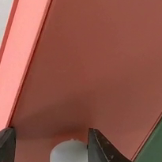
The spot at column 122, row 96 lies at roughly 142 millimetres from the camera.
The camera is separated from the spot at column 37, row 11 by 133 millimetres.
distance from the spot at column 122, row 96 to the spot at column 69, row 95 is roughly 24 millimetres
